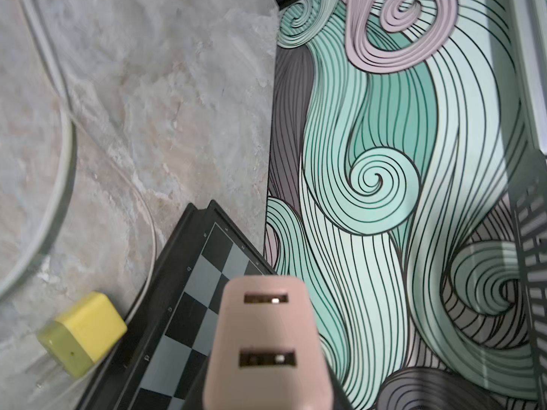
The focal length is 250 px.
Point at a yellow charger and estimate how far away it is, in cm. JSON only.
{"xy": [78, 337], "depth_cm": 19.6}
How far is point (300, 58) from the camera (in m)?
0.539
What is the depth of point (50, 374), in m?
0.199
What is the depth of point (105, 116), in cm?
24.4
